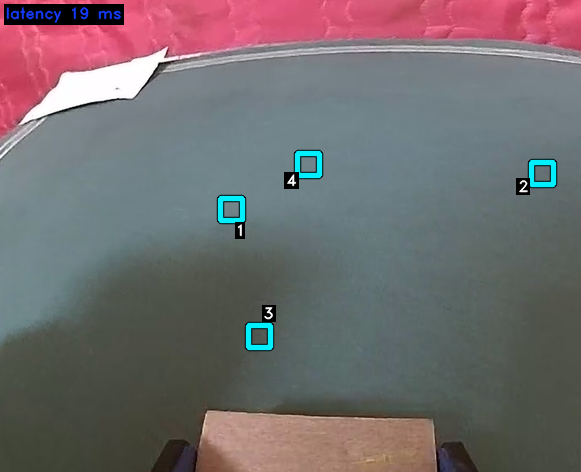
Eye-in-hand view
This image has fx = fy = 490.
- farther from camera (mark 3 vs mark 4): Mark 4
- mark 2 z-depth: 23.3 cm
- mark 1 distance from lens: 24.5 cm
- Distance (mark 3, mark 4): 12.1 cm
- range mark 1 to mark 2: 16.2 cm
